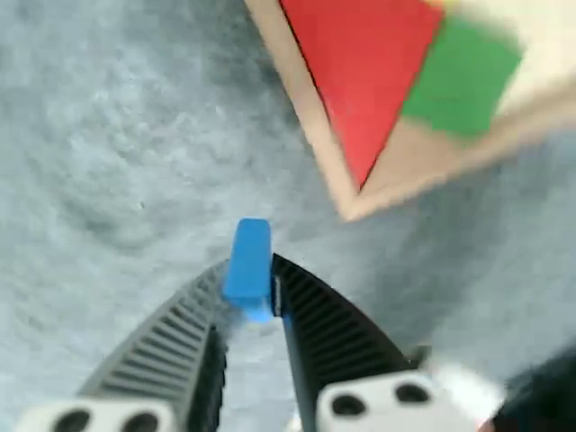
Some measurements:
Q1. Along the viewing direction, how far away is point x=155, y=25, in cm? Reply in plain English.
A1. In this image, the depth of point x=155, y=25 is roughly 13.6 cm.

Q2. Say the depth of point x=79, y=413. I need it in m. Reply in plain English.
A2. Relative to the camera, point x=79, y=413 sits at a depth of 0.071 m.

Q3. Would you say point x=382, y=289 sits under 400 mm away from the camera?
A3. yes

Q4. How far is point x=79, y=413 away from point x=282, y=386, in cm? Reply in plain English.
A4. The 3D distance between point x=79, y=413 and point x=282, y=386 comes to 19.3 cm.

